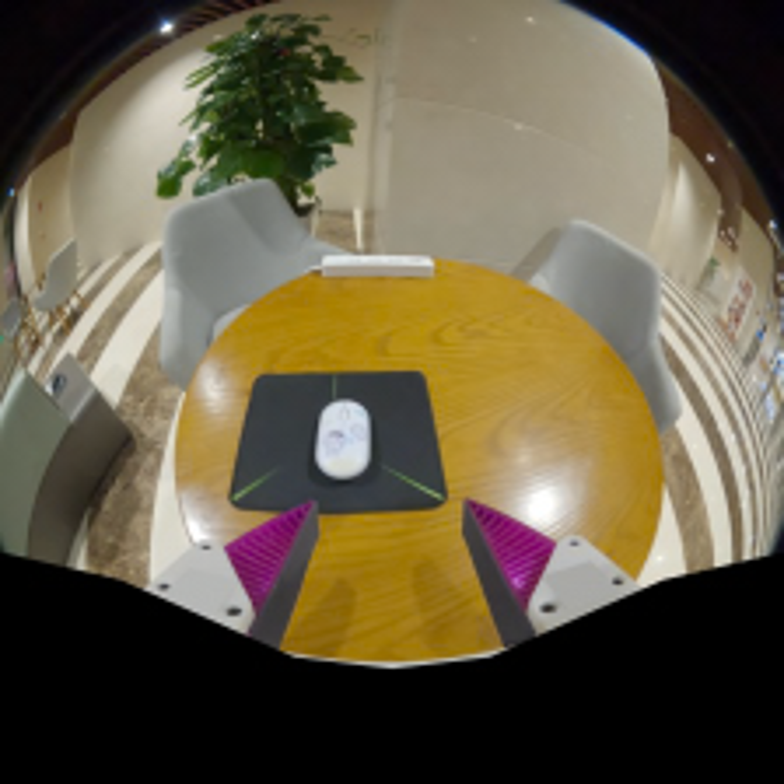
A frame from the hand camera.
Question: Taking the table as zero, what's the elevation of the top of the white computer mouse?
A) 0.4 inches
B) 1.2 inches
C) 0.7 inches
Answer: B

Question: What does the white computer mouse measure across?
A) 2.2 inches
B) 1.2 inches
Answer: A

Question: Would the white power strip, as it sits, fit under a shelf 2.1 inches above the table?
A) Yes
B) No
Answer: A

